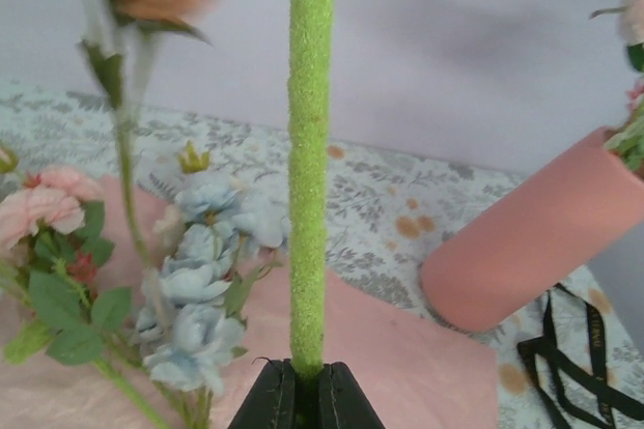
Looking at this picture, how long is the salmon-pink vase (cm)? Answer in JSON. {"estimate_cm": 26.1}
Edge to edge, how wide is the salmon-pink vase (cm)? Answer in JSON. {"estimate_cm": 10.2}
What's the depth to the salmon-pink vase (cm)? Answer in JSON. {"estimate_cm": 41.6}
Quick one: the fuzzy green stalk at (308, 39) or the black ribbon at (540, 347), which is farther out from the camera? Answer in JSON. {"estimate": "black ribbon"}
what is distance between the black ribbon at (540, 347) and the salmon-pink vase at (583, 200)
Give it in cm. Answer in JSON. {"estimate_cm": 27.3}
